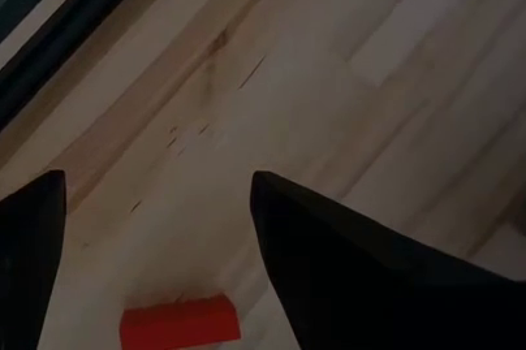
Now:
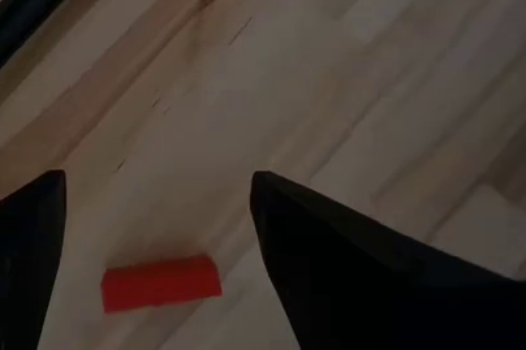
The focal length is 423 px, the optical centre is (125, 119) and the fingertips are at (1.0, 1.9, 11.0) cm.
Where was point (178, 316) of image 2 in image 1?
out of view
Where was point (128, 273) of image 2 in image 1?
[146, 315]
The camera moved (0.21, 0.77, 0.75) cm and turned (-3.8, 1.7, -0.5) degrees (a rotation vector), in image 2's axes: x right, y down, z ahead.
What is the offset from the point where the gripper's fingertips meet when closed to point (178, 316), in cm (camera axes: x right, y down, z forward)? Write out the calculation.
In image 1: out of view, so can't triangulate
Depth ≈ 23.8 cm
Right of the camera = (x − centre x) × depth ÷ focal length = (178 − 125) × 23.8 ÷ 423 = 3.0 cm
Down from the camera = (y − centre y) × depth ÷ focal length = (316 − 119) × 23.8 ÷ 423 = 11.1 cm
Offset = (right, down, depth) − fingertips = (3.0, 11.1, 23.8) − (1.0, 1.9, 11.0) = (2.0, 9.2, 12.8) cm
Between the fingers? no
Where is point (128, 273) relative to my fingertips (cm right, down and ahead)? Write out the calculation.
In image 1: (146, 315)
Lens distortion: small
With the camera's turn undone = (146, 315) rotated by (3.8, -1.7, 0.5) degrees = (131, 282)
Parallax in y = 282 − 273 = 9 px, too small to triangulate
Depth ≈ 22.6 cm
Right of the camera = (x − centre x) × depth ÷ focal length = (128 − 125) × 22.6 ÷ 423 = 0.2 cm
Down from the camera = (y − centre y) × depth ÷ focal length = (273 − 119) × 22.6 ÷ 423 = 8.2 cm
Offset = (right, down, depth) − fingertips = (0.2, 8.2, 22.6) − (1.0, 1.9, 11.0) = (-0.8, 6.3, 11.6) cm
Between the fingers? no
